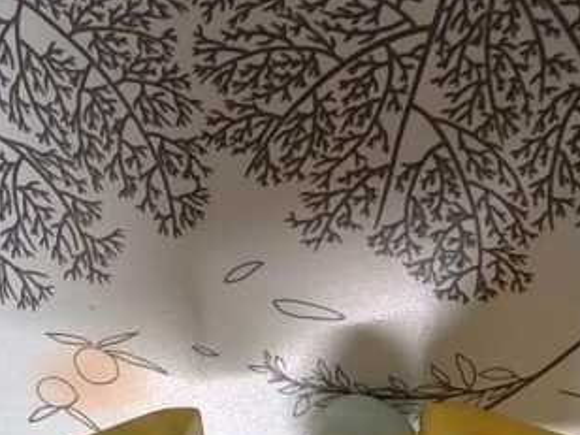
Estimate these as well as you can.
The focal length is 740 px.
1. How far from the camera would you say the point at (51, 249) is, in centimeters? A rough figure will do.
I'd say 10 centimeters.
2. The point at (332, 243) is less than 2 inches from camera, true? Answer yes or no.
No
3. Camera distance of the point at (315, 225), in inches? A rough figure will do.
It's about 4 inches away.
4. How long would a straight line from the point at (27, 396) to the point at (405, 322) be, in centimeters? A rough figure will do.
That's roughly 6 centimeters.
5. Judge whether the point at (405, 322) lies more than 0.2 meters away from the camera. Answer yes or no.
No
